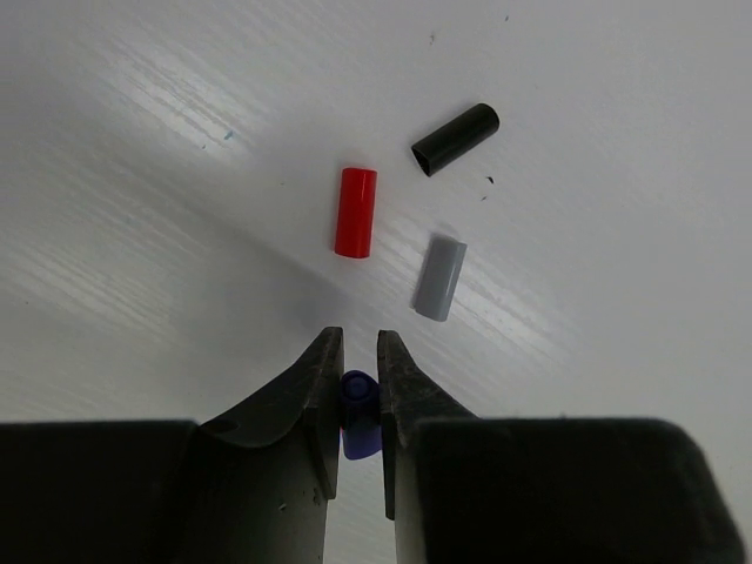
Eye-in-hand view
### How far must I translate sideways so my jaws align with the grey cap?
About 30 millimeters to the right.

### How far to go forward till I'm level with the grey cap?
34 millimeters from the fingertips.

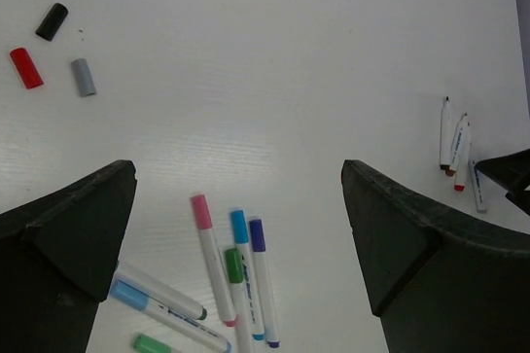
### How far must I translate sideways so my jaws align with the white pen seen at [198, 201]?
About 43 millimeters to the left.

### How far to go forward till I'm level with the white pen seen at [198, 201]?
82 millimeters from the fingertips.

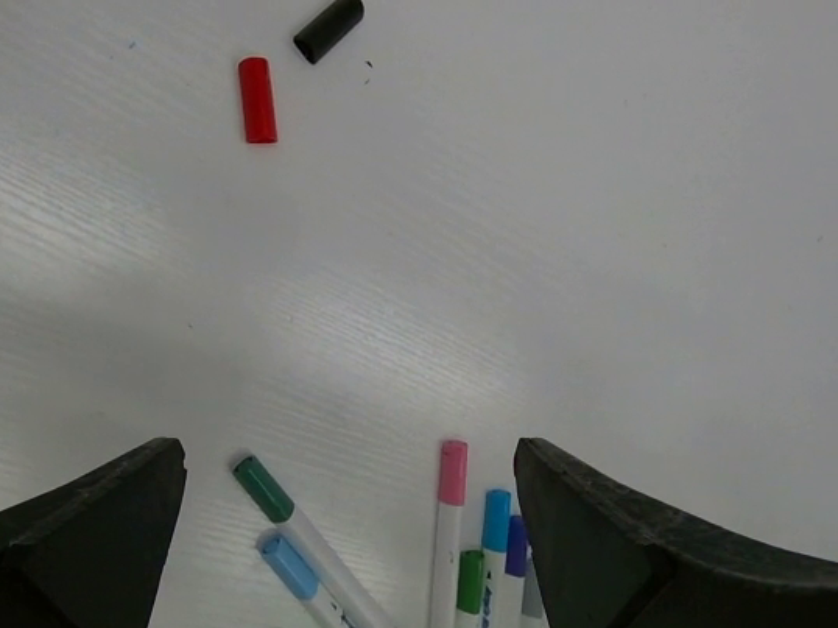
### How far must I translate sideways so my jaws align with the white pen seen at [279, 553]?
About 34 millimeters to the left.

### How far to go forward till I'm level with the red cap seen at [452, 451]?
79 millimeters from the fingertips.

